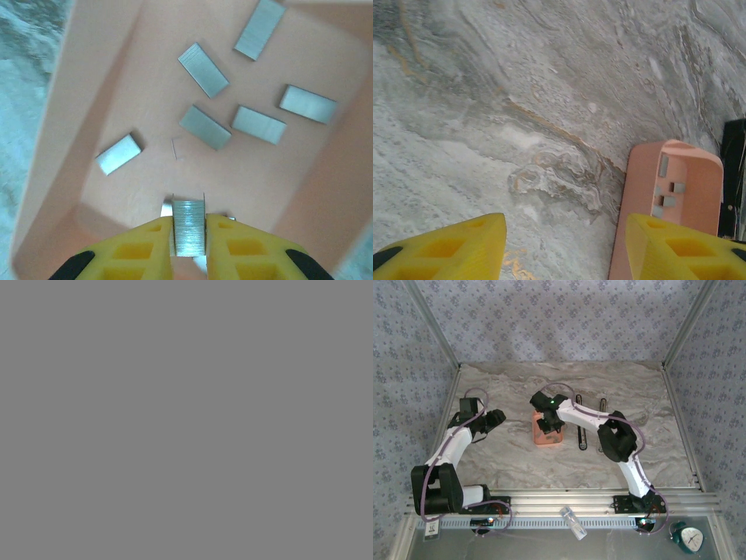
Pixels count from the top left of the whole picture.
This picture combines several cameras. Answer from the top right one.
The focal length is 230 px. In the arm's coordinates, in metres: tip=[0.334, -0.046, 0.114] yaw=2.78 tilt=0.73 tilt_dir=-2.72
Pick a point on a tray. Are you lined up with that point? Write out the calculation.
Tray: at (641, 192)
Going straight down, the gripper lands at: (496, 190)
Gap right in the picture: about 0.135 m
Gap up in the picture: about -0.011 m
Picture right, in the arm's axes = (cos(yaw), sin(yaw)) = (cos(2.78), sin(2.78)) = (-0.935, 0.354)
Picture up, in the arm's axes = (-sin(yaw), cos(yaw)) = (-0.354, -0.935)
Move = gap right * picture right + gap up * picture up = 0.135 * (-0.935, 0.354) + (-0.011) * (-0.354, -0.935) = (-0.122, 0.058) m
Goal = tip + move = (0.334, -0.046) + (-0.122, 0.058) = (0.212, 0.012) m
Distance to move = sqrt((-0.122)^2 + 0.058^2) = 0.135 m
Lined up (within 0.02 m)? 0.135 >= 0.02, so no
